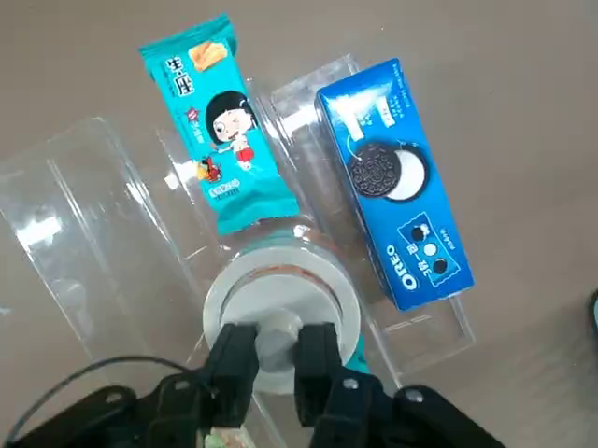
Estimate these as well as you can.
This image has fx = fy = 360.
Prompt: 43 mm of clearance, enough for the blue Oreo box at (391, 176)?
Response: No

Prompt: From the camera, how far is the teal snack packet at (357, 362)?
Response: 234 mm

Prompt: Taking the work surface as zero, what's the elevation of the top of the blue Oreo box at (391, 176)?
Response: 88 mm

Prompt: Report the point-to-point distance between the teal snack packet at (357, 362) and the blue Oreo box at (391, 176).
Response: 129 mm

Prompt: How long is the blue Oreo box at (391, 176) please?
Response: 173 mm

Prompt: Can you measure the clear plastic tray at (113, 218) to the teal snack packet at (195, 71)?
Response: 199 mm

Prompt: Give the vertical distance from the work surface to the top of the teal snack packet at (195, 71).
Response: 128 mm

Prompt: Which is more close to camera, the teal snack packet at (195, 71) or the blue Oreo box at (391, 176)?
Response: The teal snack packet

